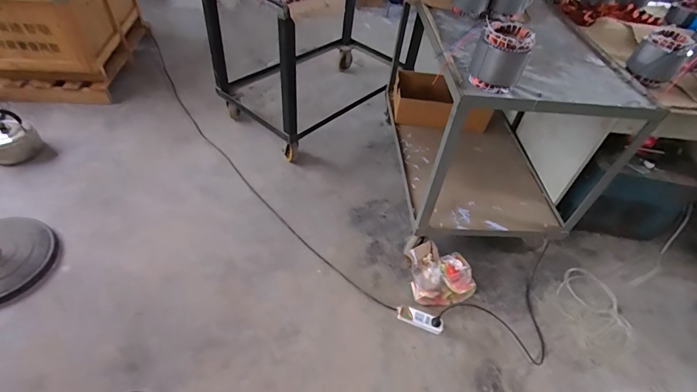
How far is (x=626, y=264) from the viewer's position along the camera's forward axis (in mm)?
2042

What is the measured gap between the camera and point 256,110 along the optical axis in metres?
2.321

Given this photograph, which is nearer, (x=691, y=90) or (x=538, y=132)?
(x=691, y=90)

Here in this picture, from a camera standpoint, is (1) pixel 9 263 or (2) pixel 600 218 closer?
(1) pixel 9 263

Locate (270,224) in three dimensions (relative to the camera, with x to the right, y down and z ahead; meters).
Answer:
(-0.368, 0.135, 1.777)

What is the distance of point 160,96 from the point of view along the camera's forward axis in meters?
2.322

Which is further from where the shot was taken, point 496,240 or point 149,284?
point 496,240

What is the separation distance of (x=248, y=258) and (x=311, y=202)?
0.499 m

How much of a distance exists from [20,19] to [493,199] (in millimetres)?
2500

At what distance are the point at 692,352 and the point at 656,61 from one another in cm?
128.7

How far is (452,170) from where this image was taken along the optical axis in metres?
1.823

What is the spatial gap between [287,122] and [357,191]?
0.527 m

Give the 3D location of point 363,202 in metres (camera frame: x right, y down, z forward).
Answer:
(0.083, 0.034, 2.024)

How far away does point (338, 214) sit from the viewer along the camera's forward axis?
2017 mm

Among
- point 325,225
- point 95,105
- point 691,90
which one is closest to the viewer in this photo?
point 691,90

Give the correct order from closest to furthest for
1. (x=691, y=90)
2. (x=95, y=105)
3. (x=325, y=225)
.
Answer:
(x=691, y=90), (x=325, y=225), (x=95, y=105)

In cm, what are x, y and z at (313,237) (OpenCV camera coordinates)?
(-18.5, 21.9, 197.7)

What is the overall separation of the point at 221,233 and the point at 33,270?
2.422 feet

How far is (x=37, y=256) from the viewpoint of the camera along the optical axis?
1579mm

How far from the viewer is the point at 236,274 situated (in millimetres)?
1659

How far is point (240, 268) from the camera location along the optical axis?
65.98 inches

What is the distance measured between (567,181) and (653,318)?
30.26 inches

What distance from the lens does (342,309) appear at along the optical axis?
1534 mm
